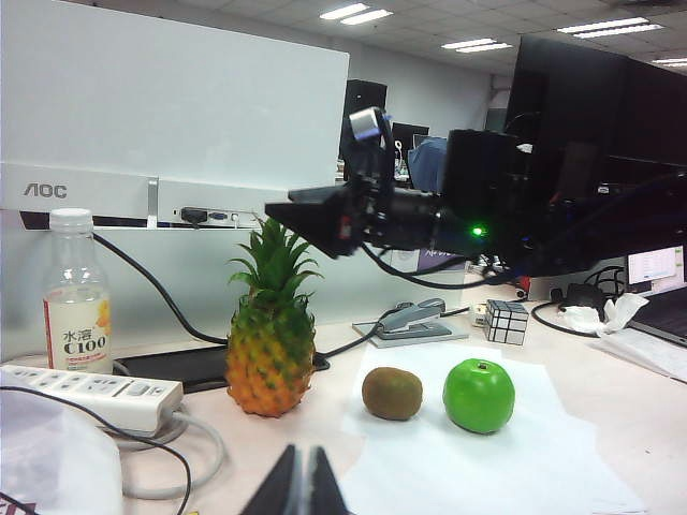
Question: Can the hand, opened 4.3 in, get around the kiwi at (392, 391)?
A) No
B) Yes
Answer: B

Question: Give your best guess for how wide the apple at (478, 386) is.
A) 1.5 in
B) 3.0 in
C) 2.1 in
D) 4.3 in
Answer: B

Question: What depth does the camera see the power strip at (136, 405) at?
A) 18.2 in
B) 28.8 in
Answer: A

